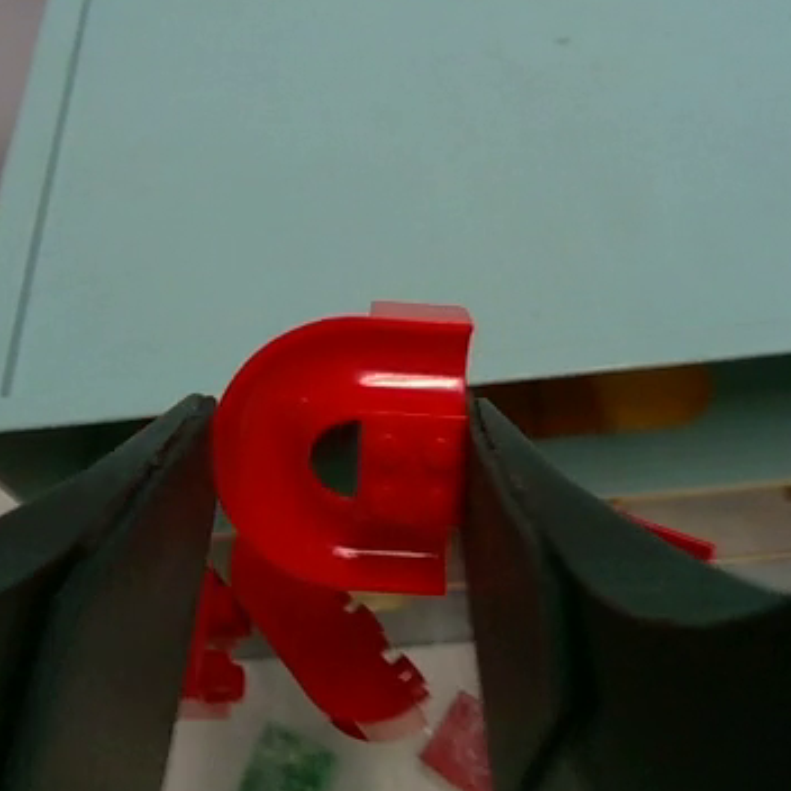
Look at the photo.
teleop check: sideways distance from claw to the small green square brick? Answer in inches.
1.2 in left
